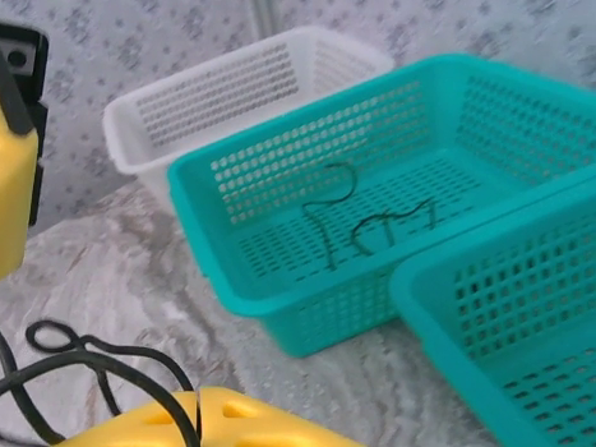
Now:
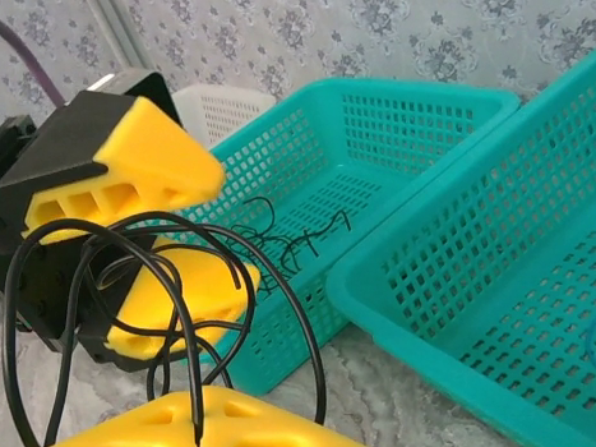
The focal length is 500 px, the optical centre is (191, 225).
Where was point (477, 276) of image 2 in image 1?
[555, 309]
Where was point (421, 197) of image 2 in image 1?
[520, 215]
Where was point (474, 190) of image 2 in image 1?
[582, 222]
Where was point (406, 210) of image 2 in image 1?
[499, 224]
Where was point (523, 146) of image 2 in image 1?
out of view
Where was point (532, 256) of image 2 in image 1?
out of view
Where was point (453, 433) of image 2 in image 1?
out of view
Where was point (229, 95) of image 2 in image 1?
[346, 46]
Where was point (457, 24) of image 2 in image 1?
out of view
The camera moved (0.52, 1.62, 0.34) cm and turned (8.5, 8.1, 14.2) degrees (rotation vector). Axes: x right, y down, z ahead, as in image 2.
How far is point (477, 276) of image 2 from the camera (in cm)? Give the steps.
Same point in image 1: (555, 309)
Lens distortion: small
With the camera's turn undone = (555, 309) rotated by (-8.5, -8.1, -14.2) degrees = (480, 297)
Shift in y = 297 - 276 = 21 px
Pixels from centre = 297 - 225 = 72 px
Depth = (focal length × move down - pixels from centre × move ahead) / shift = (500 × 1.62 - 72 × 0.34) / 21 = (810 - 24.48) / 21 = 785.52 / 21 = 37.4 cm
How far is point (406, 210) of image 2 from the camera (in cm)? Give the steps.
Same point in image 1: (499, 224)
Lens distortion: small
With the camera's turn undone = (499, 224) rotated by (-8.5, -8.1, -14.2) degrees = (409, 233)
Shift in y = 233 - 210 = 23 px
Pixels from centre = 233 - 225 = 8 px
Depth = (focal length × move down - pixels from centre × move ahead) / shift = (500 × 1.62 - 8 × 0.34) / 23 = (810 - 2.72) / 23 = 807.28 / 23 = 35.1 cm
